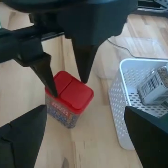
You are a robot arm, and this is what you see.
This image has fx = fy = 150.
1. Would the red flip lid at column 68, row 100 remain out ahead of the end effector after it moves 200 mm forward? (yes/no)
no
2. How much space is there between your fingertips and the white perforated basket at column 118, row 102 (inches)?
6.8 in
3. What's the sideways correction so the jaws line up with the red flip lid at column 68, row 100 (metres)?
0.018 m to the left
